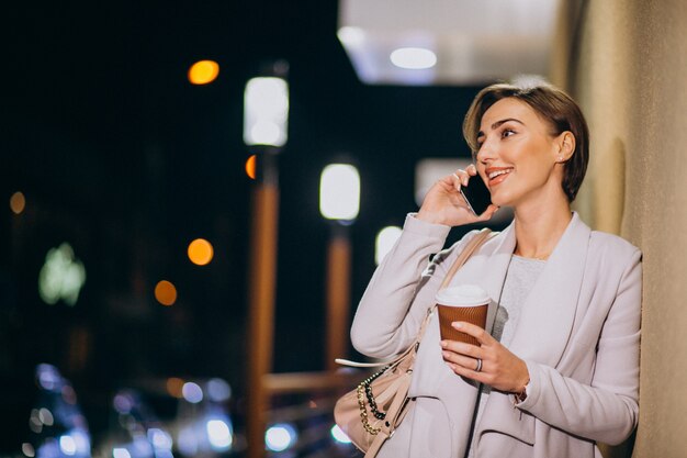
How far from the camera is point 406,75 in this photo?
803 centimetres

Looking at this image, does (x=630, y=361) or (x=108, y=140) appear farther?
(x=108, y=140)

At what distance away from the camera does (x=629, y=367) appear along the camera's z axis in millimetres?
2264

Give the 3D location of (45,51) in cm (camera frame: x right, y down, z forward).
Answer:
(-729, -435, 1816)

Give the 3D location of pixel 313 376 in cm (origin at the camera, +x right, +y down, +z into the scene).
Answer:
(-43, 209, 1052)

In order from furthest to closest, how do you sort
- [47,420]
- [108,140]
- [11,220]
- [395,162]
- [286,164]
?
1. [286,164]
2. [108,140]
3. [11,220]
4. [395,162]
5. [47,420]

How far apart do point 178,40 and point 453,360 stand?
521 inches

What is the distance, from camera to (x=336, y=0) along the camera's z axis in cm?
1091

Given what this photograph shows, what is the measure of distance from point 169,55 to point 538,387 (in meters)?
14.4

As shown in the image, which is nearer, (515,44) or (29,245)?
(515,44)

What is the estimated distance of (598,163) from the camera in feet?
10.8

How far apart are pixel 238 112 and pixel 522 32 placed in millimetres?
20519

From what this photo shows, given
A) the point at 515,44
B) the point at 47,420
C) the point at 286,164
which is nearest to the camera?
the point at 515,44

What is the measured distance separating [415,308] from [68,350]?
70.4 ft

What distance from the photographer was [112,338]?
2720cm

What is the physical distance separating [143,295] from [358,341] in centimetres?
3190

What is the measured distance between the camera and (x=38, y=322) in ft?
66.4

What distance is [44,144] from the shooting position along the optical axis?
64.8 feet

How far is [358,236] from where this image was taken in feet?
89.5

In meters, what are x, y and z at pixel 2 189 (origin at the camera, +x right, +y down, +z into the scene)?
(-8.00, -0.93, 17.41)

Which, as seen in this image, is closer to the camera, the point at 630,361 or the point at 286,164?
the point at 630,361

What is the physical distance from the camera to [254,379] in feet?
28.9

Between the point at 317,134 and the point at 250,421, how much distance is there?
18232mm
